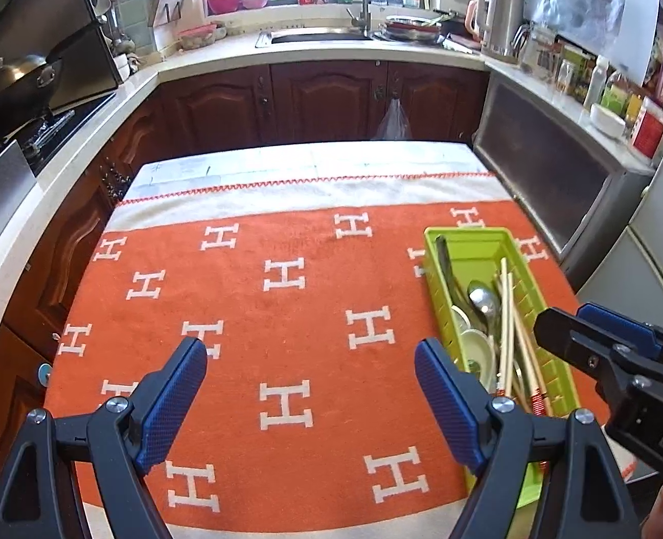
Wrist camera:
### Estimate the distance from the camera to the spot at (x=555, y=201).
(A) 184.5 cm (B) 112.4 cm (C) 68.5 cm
(C)

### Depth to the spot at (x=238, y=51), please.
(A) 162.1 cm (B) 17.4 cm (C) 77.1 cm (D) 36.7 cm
(C)

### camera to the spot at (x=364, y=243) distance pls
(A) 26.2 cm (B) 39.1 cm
(B)

